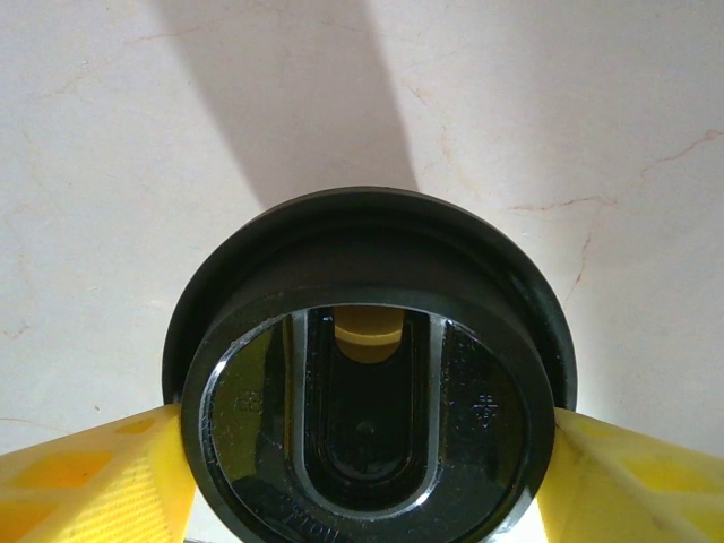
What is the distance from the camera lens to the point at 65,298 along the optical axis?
20.9 centimetres

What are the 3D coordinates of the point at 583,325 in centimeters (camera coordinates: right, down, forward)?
(10.3, 2.5, 20.3)

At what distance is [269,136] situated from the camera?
0.185 metres

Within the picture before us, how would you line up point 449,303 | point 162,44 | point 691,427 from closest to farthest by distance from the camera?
point 449,303
point 162,44
point 691,427

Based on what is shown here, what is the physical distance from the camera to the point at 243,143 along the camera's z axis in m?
0.186

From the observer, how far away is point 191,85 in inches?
7.13

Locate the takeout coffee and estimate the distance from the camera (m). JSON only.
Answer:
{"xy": [368, 375], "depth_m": 0.084}

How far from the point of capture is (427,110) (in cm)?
18.0

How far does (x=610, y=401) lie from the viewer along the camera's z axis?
0.699 feet

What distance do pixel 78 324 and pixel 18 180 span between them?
0.070 meters

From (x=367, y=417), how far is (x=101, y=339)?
18.0 cm

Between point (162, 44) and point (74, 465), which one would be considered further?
point (162, 44)

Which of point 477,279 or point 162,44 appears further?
point 162,44

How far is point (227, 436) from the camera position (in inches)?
3.36

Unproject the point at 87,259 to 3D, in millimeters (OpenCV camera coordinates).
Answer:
(-125, -5, 203)

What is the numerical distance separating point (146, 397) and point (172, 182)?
10.9 cm

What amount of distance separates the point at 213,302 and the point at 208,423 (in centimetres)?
2.4

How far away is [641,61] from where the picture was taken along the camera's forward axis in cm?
17.2
